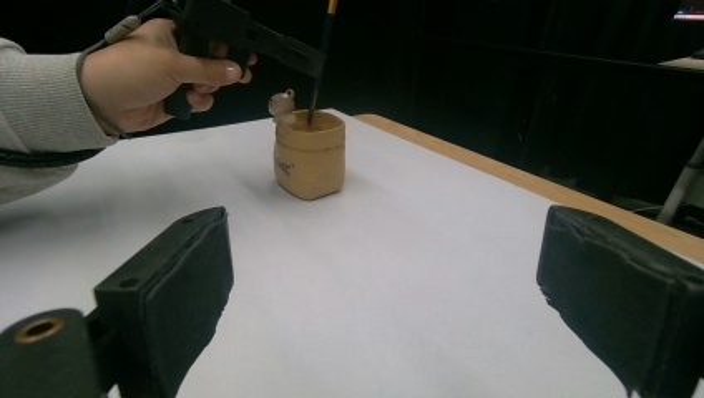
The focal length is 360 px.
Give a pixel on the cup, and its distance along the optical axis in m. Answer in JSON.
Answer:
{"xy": [309, 155], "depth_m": 0.363}

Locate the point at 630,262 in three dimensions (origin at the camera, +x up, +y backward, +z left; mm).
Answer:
(-12, -67, -52)

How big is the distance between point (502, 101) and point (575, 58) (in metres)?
0.520

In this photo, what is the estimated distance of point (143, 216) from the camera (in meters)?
0.343

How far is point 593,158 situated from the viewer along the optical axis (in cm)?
188.6

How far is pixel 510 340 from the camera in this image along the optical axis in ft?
0.770

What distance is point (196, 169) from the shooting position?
438 mm

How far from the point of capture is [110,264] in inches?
11.09

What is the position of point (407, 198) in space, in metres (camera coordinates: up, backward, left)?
(0.001, -0.403, -0.063)

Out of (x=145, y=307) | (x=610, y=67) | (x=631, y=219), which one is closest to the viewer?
(x=145, y=307)

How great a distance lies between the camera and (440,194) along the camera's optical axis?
41.5 centimetres

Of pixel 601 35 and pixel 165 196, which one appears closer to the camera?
pixel 165 196

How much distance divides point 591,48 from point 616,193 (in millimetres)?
742

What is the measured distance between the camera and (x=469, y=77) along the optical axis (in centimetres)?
154.2

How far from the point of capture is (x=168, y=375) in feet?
0.205

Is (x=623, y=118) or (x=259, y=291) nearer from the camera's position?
(x=259, y=291)

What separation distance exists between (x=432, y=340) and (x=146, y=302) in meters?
0.209

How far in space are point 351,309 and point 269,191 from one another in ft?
0.634
